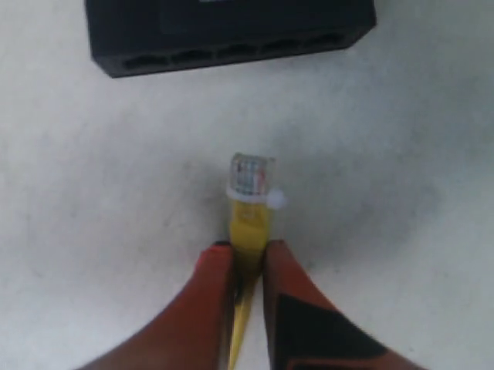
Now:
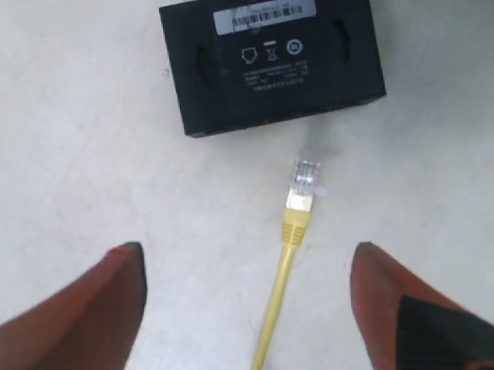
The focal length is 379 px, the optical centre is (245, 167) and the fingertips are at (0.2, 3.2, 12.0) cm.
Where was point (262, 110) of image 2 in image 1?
[207, 30]
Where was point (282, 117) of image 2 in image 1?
[237, 49]
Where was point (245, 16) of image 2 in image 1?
out of view
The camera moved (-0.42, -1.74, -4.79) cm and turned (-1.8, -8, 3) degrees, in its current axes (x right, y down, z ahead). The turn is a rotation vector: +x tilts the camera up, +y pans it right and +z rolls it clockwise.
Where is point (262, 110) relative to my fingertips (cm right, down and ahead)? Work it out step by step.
Same point in image 1: (207, 30)
Lens distortion: small
Without the rotation = (207, 30) rotated by (1.8, 8, -3) degrees = (252, 18)
Disparity in y = 18 - 110 = -92 px
Pixels from centre = 18 - 167 = -149 px
Depth = (focal length · move down - pixels from centre · move ahead) / disparity = (379 · (-1.74) - (-149) · (-4.79)) / (-92) = (-659.46 - 713.71) / (-92) = -1373.17 / (-92) = 14.9 cm
Right of the camera = (x - centre x) · depth / focal length = (262 - 245) · 14.9 / 379 = 0.7 cm
Down from the camera = (y - centre y) · depth / focal length = (110 - 167) · 14.9 / 379 = -2.2 cm
From the fingertips = (right, down, depth) - fingertips = (0.7, -2.2, 14.9) - (0.2, 3.2, 12.0) = (0.5, -5.4, 2.9) cm
Would the fingertips close on that exact spot? no
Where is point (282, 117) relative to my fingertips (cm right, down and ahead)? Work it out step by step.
Same point in image 1: (237, 49)
Lens distortion: small
Without the rotation = (237, 49) rotated by (1.8, 8, -3) degrees = (284, 34)
Disparity in y = 34 - 117 = -83 px
Pixels from centre = 34 - 167 = -133 px
Depth = (focal length · move down - pixels from centre · move ahead) / disparity = (379 · (-1.74) - (-133) · (-4.79)) / (-83) = (-659.46 - 637.07) / (-83) = -1296.53 / (-83) = 15.6 cm
Right of the camera = (x - centre x) · depth / focal length = (282 - 245) · 15.6 / 379 = 1.5 cm
Down from the camera = (y - centre y) · depth / focal length = (117 - 167) · 15.6 / 379 = -2.1 cm
From the fingertips = (right, down, depth) - fingertips = (1.5, -2.1, 15.6) - (0.2, 3.2, 12.0) = (1.3, -5.3, 3.6) cm
Would the fingertips close on that exact spot? no
